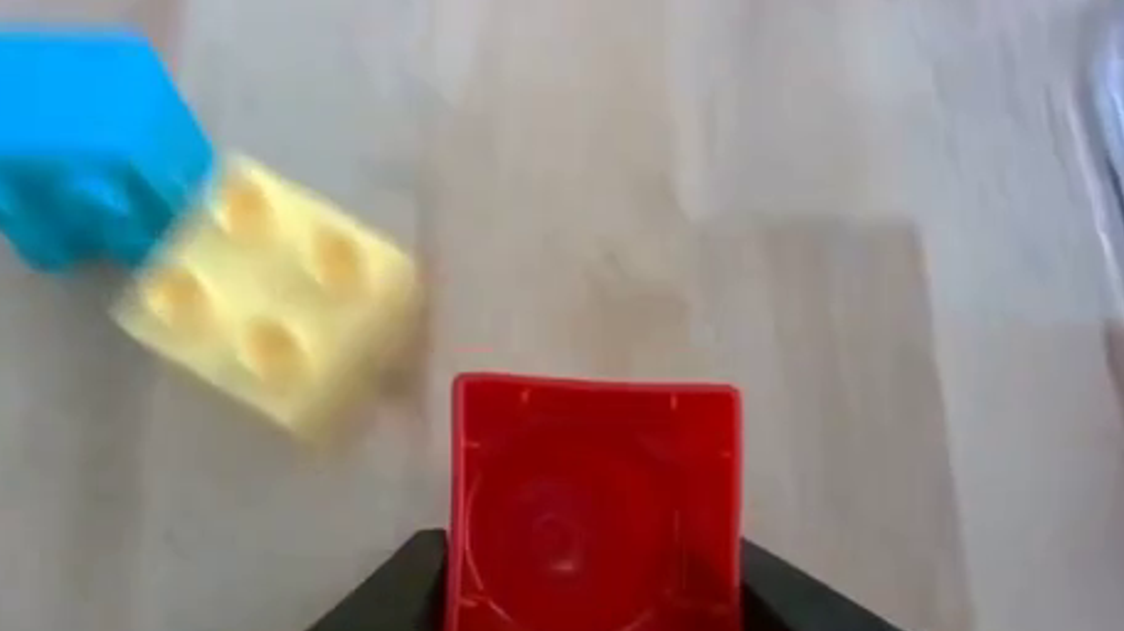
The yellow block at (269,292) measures 4.0 centimeters across.
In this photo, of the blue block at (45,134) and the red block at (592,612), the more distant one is the blue block.
